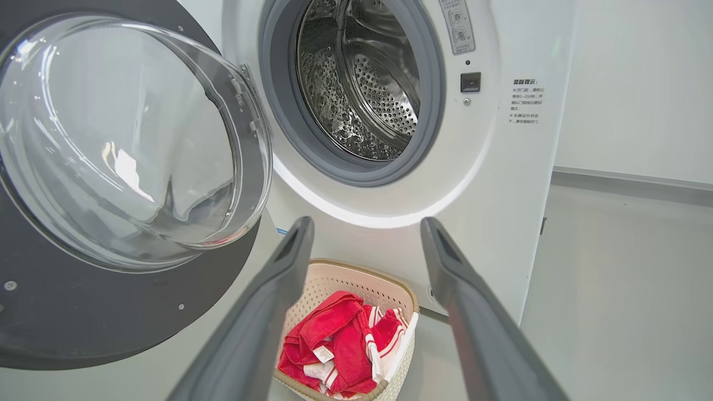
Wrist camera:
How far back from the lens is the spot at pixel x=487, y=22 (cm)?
Somewhere near 23.9 centimetres.
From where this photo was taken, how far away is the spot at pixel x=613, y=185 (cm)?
It's 75.0 centimetres away.
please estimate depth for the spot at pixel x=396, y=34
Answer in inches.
I'd estimate 23.6 inches.
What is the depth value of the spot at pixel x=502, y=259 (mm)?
The spot at pixel x=502, y=259 sits about 357 millimetres away.
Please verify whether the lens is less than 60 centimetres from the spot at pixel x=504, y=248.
yes
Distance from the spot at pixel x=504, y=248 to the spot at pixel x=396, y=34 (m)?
Close to 0.502 metres.
